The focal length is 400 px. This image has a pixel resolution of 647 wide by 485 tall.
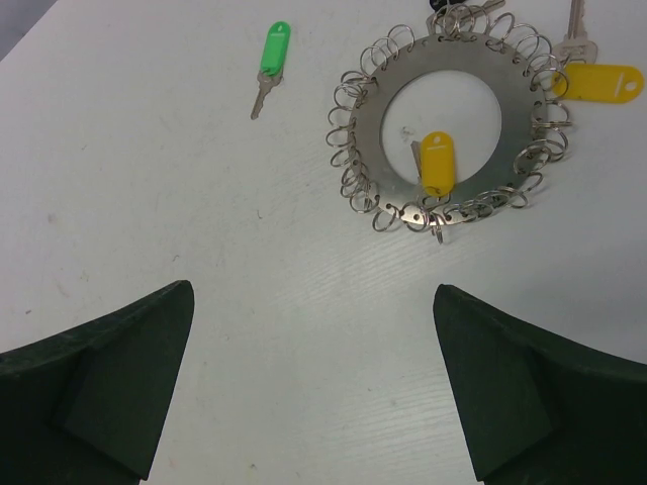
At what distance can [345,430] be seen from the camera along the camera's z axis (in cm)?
31.5

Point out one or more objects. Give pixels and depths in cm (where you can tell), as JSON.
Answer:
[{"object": "keyring", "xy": [376, 111]}, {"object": "green-tagged key", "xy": [269, 69], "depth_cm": 35.0}]

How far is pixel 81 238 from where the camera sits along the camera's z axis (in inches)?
18.41

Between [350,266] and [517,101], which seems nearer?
[517,101]

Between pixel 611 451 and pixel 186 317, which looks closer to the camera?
pixel 611 451

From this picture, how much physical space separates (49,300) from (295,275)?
1.174 ft

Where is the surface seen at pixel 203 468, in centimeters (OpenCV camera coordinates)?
(-11.3, 21.8, 37.7)

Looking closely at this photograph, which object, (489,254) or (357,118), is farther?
(357,118)

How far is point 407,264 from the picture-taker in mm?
297

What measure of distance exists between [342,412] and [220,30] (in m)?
0.366

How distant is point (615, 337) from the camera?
0.785 feet

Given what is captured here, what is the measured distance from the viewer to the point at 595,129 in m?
0.246

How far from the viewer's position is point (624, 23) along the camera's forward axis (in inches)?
9.49

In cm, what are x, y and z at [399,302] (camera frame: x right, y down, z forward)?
(5.9, 4.6, 29.9)

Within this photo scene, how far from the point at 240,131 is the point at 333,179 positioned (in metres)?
0.108

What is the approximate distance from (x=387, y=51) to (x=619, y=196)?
19.0 cm

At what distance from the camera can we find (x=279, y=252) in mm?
346

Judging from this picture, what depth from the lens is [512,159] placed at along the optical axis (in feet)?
0.866
